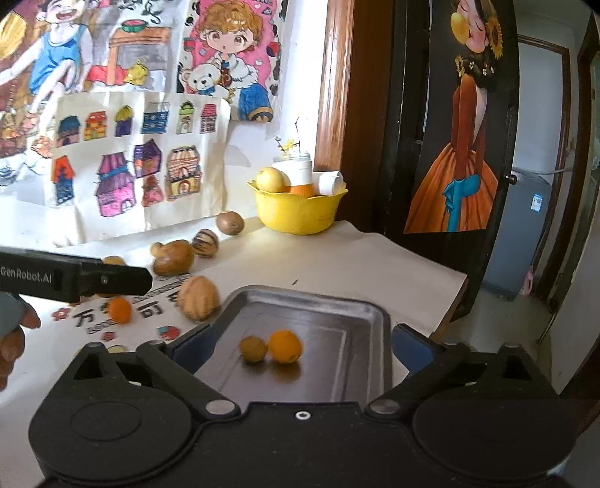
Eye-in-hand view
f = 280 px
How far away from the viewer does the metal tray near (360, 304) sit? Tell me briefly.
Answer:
It's 35.3 cm away.
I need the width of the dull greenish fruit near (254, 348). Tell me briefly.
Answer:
Something like 2.9 cm.
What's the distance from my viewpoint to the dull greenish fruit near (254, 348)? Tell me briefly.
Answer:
The dull greenish fruit near (254, 348) sits about 26.4 cm away.
